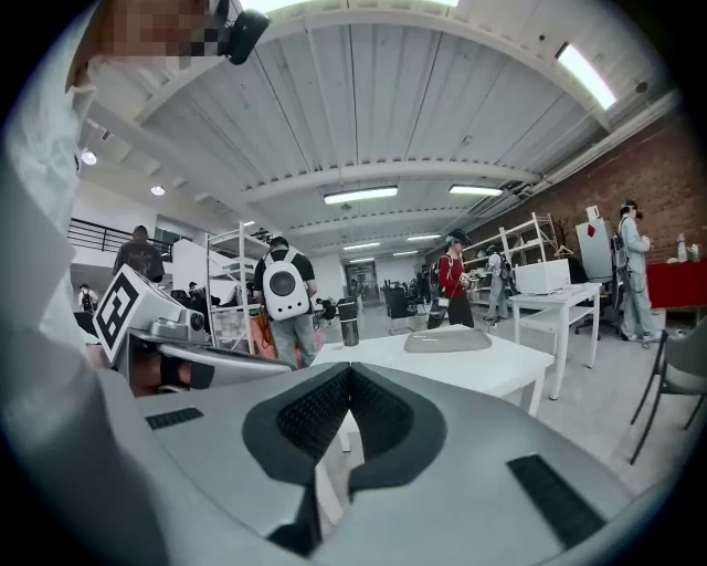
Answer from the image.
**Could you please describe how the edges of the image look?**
The corners are dark, with a rounded, fisheye-style border around the view.

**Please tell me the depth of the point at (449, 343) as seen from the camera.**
About 2.1 feet.

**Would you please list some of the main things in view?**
Gripper jaws, people, white tables, shelves, a backpack, a chair and a brick wall.

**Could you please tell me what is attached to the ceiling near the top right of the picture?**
It is a long, bright light fixture.

